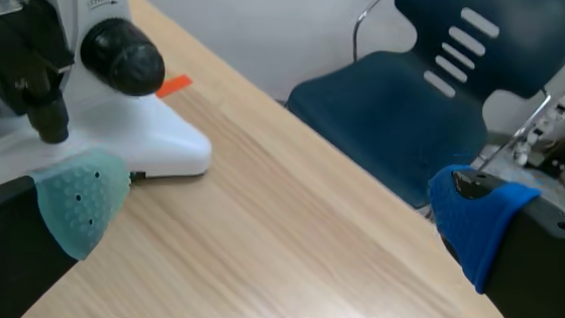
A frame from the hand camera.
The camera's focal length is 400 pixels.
the knob near <117, 53> how wide
Give it in cm. No need to be exact. -> 7
